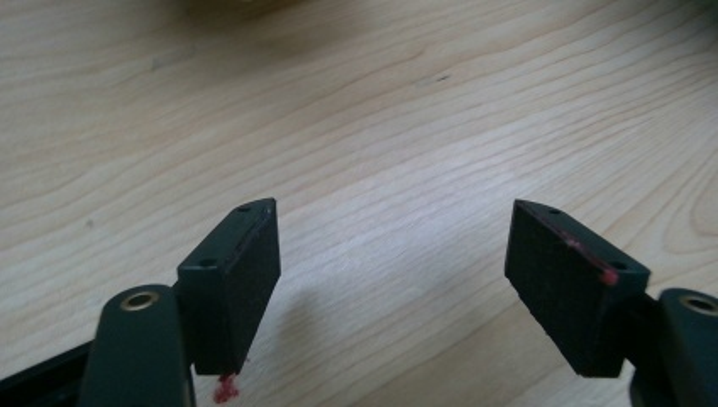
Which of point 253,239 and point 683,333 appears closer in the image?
point 683,333

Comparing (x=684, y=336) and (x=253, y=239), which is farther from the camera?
(x=253, y=239)

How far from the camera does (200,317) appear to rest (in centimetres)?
7.0

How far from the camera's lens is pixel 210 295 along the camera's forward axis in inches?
2.72

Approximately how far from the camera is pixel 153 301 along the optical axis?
65 mm

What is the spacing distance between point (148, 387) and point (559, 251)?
0.083 metres

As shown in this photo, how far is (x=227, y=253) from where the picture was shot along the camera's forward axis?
0.242 feet

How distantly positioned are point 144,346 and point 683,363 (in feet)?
0.262

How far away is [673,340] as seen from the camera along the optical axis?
0.190 feet

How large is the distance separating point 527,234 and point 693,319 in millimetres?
41

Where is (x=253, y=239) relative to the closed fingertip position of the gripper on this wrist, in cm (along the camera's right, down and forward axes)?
(-3.4, 0.1, -3.0)

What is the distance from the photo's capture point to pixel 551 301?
87mm

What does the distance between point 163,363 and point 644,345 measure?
81 millimetres

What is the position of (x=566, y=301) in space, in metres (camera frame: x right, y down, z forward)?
(0.046, 0.022, 0.081)

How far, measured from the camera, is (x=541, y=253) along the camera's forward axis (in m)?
0.091

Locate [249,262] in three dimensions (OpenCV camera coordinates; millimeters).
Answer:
(-24, 13, 81)

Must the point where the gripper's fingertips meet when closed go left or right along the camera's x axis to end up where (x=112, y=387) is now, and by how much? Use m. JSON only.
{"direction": "left", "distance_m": 0.042}

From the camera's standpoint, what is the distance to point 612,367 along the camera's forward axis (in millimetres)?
73

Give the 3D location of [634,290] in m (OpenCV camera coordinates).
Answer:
(0.052, 0.016, 0.069)

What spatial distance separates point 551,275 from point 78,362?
97 millimetres

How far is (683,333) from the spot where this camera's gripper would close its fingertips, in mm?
71

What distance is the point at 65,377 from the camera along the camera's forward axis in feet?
0.204
